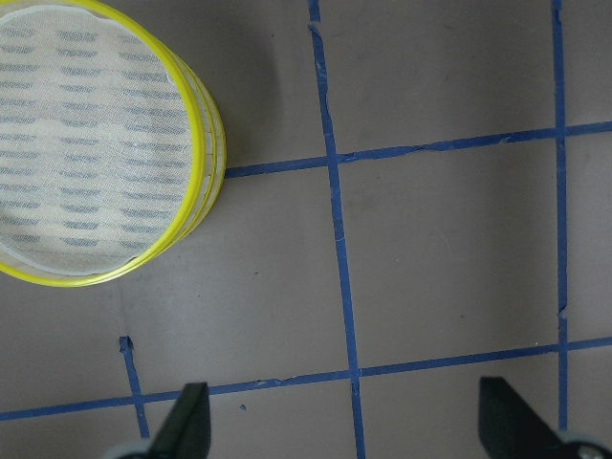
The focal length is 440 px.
The nearer to the camera, of point (471, 196) and point (21, 152), is point (21, 152).
The nearer to the camera, of point (160, 238) and point (509, 276), is point (160, 238).
The nearer to the camera, of point (520, 34) and point (72, 162), is point (72, 162).
The camera's distance to point (195, 284) comes out to 18.9 inches.
The distance of point (72, 162) from point (520, 34) is about 16.9 inches.
